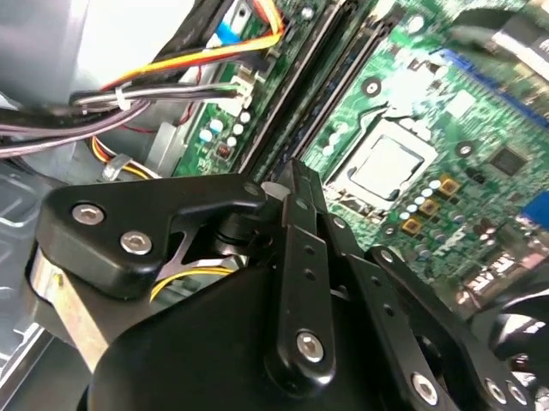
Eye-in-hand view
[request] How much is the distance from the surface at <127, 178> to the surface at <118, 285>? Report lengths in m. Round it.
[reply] 0.16 m.
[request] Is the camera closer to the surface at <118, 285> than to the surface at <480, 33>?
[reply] Yes.
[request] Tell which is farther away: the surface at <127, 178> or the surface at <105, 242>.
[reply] The surface at <127, 178>.
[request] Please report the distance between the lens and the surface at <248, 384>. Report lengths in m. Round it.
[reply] 0.06 m.
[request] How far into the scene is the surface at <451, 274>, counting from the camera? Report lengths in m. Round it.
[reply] 0.27 m.
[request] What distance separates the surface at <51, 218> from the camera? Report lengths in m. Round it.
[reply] 0.07 m.
